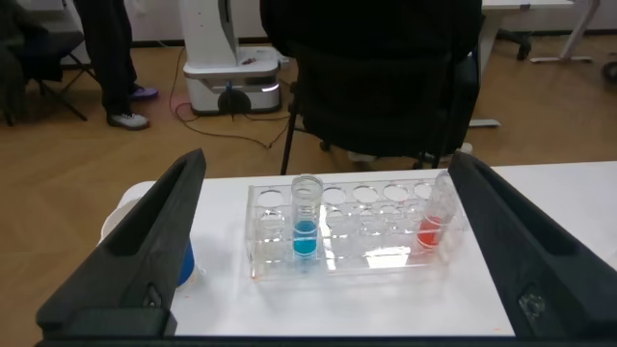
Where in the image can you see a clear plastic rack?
[387, 260]

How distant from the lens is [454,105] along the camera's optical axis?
0.96 metres

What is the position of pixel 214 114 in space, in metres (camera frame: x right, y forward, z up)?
(-0.566, 1.993, 0.372)

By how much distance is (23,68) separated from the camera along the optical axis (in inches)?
74.11

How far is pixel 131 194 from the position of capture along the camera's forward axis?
1.501 ft

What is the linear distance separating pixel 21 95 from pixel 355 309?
2.27 metres

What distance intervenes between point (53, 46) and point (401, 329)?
2.35m

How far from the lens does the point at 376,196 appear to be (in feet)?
1.46

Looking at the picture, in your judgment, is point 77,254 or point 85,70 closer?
point 77,254

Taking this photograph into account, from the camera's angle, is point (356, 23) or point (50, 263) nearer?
point (356, 23)

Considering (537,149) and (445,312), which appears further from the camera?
(537,149)

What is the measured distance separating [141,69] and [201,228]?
8.558ft

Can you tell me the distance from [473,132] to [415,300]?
1802 mm

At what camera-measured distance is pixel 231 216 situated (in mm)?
422

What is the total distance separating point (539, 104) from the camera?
2.11 m

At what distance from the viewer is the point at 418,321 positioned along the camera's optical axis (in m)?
0.32

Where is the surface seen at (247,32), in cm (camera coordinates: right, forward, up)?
(-55.0, 306.7, 138.5)

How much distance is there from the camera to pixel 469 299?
338 mm
